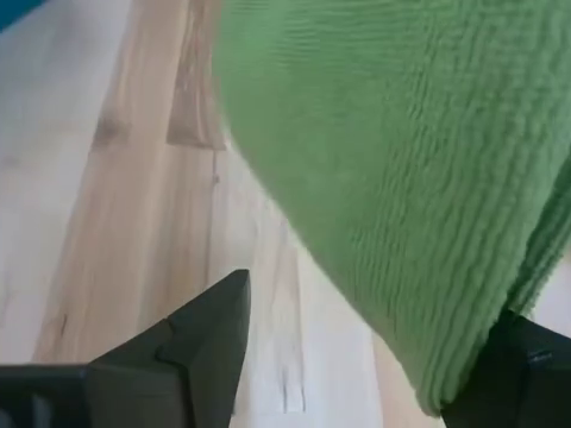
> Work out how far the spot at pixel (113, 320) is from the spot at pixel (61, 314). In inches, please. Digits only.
1.0
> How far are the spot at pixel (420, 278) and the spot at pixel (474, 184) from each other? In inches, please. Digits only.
0.9
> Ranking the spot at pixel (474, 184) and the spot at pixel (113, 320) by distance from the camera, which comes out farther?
spot at pixel (113, 320)
